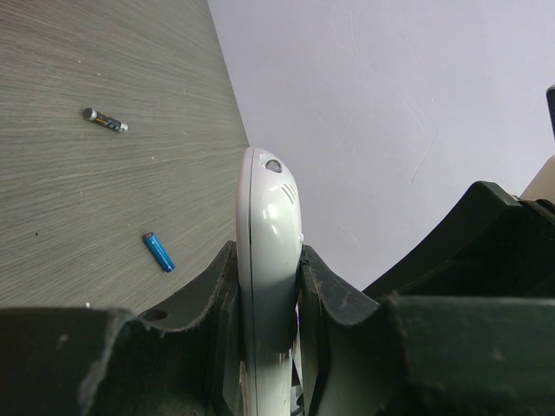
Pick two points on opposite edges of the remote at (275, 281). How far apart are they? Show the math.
Actual size ≈ 1.9 cm
Endpoints: (238, 281), (297, 281)
Apparent size = 297 − 238 = 59 px
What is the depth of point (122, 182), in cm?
30.2
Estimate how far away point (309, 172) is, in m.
0.74
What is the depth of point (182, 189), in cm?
40.1
